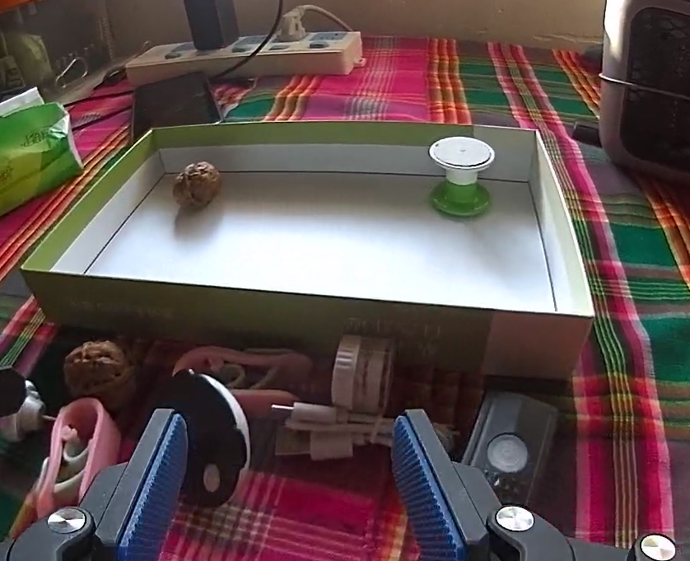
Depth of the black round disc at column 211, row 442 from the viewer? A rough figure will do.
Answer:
15cm
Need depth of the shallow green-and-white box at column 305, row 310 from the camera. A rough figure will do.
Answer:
18cm
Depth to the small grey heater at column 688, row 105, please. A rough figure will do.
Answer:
24cm
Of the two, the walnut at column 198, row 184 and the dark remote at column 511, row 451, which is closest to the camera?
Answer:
the dark remote
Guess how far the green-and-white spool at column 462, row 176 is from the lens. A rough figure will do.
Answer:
25cm
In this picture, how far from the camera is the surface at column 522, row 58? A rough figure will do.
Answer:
47cm
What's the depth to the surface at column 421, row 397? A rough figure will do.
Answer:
18cm
